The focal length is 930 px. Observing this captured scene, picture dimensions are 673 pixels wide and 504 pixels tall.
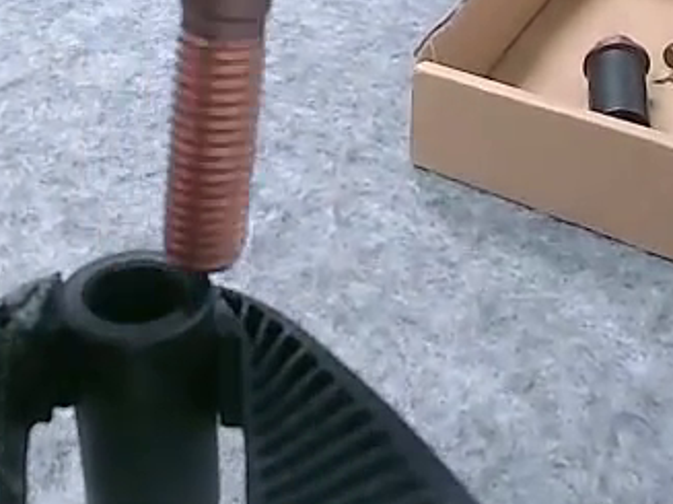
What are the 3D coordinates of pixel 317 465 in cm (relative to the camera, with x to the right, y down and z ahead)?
(-0.2, 2.2, 9.8)

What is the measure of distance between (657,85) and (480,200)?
84 mm

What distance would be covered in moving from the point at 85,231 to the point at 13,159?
49 mm

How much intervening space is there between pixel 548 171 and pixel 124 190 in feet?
0.442

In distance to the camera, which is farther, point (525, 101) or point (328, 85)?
point (328, 85)

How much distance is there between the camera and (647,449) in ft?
0.791

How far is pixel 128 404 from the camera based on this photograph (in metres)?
0.119

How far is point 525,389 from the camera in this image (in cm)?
25.3

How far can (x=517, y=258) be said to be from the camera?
0.284m

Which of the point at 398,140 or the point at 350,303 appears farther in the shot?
the point at 398,140

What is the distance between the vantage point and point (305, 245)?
28.9 cm

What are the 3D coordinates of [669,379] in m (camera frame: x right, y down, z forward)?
(0.083, 0.031, 0.254)

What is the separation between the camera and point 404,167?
1.025 ft

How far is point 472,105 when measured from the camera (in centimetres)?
28.4

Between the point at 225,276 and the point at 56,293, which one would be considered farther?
the point at 225,276

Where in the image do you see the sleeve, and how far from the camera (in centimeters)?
(140,400), 11.9 centimeters

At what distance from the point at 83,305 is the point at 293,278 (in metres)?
0.162

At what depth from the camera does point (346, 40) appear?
36.2cm
